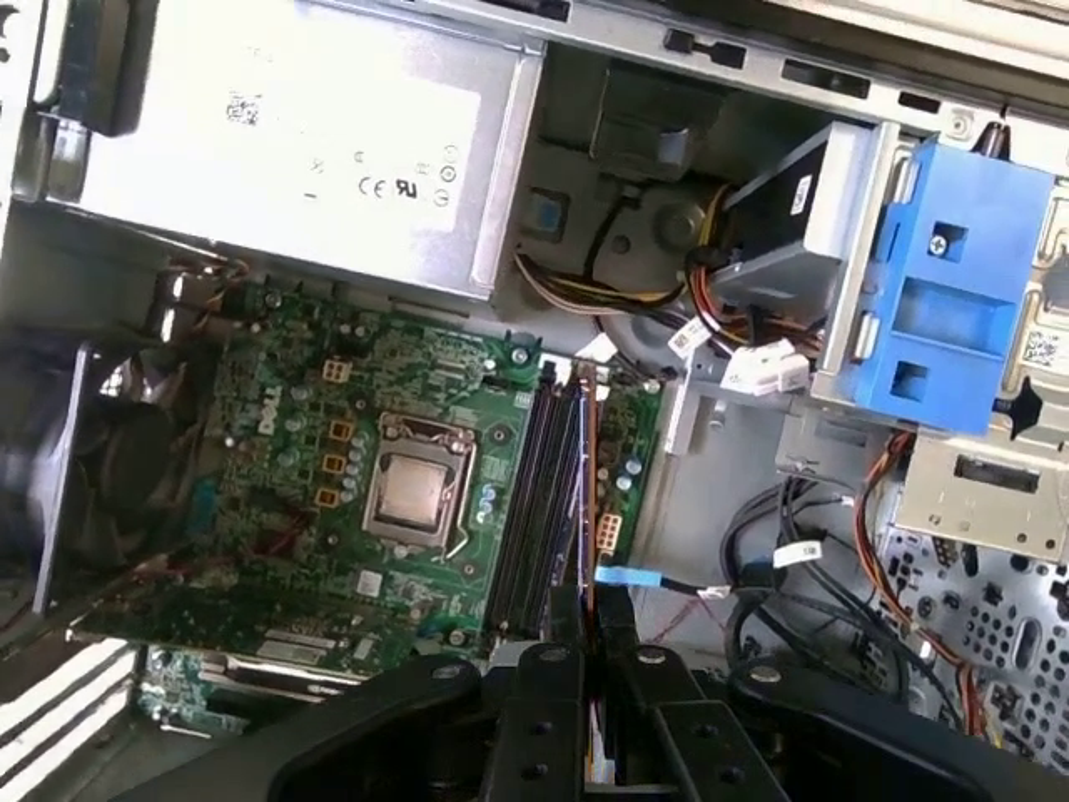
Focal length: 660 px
[request] How long is the blue bracket at 956,246 physically?
[reply] 8.2 cm
[request] Does the CPU socket at 421,477 measure less than 10 cm from side to side? Write 1 for yes and 0 for no.
[reply] 1
[request] Would the blue bracket at 956,246 make it through a 8 cm-wide passage? Write 1 for yes and 0 for no.
[reply] 1
